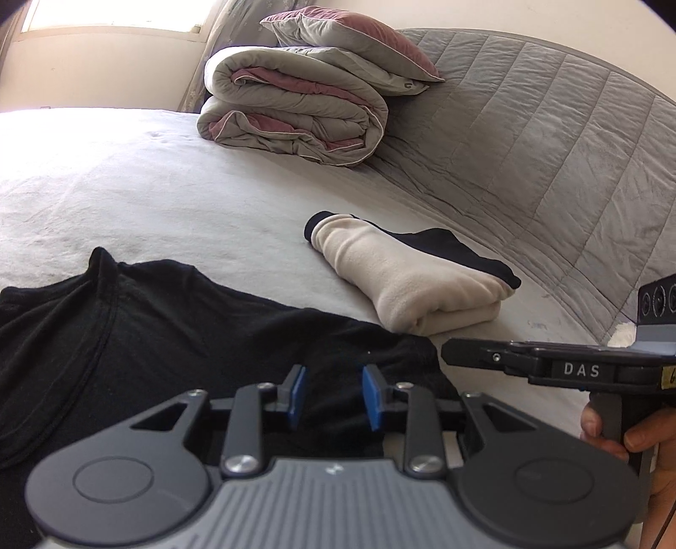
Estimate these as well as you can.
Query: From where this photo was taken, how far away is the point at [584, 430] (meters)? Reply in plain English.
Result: It's 0.153 m away.
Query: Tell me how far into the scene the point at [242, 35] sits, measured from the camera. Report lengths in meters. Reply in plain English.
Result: About 1.447 m.
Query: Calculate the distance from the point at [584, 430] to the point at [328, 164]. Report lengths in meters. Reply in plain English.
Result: Roughly 0.784 m.
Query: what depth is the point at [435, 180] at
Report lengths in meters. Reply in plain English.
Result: 0.757 m or so.
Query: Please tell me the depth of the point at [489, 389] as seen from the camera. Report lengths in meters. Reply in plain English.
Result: The camera is 0.242 m from the point at [489, 389].
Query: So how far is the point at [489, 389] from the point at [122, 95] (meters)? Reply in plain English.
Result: Around 2.321 m, point to point.
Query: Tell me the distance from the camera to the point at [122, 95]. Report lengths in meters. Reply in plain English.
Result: The point at [122, 95] sits about 1.372 m away.
